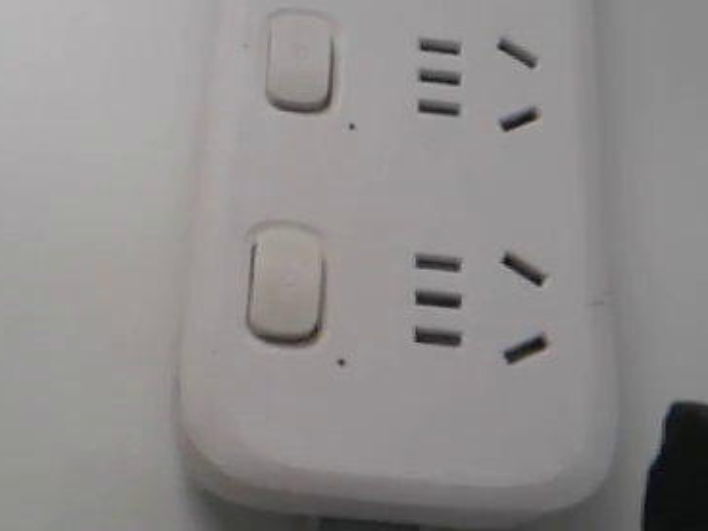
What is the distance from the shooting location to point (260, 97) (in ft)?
0.528

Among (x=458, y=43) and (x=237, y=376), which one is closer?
(x=237, y=376)

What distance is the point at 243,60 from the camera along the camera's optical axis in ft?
0.535

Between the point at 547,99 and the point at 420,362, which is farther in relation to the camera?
the point at 547,99

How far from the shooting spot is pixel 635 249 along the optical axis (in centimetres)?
19.6

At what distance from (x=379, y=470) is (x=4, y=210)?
0.291ft

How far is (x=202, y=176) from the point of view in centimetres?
15.7

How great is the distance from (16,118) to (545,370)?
111mm

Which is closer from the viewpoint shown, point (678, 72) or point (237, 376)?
point (237, 376)

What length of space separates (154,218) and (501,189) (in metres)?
0.066

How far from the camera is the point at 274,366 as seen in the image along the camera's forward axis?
0.144 m

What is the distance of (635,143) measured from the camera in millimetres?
204

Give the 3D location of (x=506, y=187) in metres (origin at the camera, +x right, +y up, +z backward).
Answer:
(0.025, 0.013, -0.162)

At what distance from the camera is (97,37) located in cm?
19.2

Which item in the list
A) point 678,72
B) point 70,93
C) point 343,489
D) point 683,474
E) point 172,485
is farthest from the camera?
point 678,72

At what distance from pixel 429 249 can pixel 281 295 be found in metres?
0.026

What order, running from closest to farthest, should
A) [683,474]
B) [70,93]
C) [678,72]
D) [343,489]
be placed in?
[683,474], [343,489], [70,93], [678,72]

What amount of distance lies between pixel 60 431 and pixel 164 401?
19 millimetres

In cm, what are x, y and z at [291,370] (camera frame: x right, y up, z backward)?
(-1.0, -1.6, -14.4)

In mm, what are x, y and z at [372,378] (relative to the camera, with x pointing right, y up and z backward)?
(3, -17, -146)

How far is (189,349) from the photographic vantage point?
144 mm

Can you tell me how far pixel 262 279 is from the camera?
148 mm

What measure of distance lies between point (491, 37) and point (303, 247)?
5.4cm
